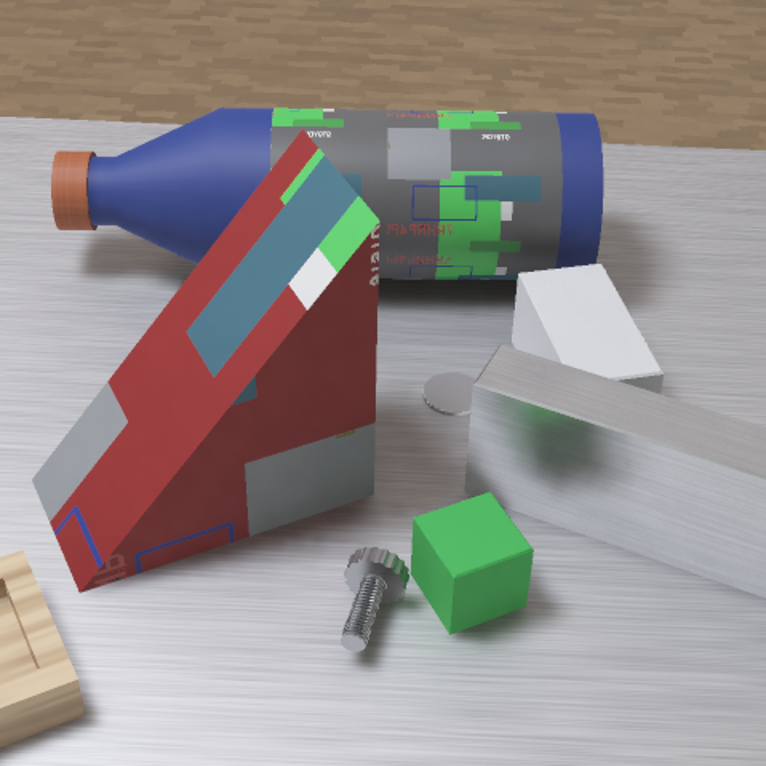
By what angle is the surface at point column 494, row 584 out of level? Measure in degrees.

90 deg.

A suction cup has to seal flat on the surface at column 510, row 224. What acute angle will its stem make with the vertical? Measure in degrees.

75 deg.

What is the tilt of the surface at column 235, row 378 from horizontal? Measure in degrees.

48 deg.

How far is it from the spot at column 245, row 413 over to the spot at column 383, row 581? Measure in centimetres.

6.5 cm.

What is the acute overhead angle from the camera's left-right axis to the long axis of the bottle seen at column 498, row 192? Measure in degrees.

1 deg.

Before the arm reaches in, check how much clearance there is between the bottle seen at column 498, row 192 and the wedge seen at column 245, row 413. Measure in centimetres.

4.9 cm.

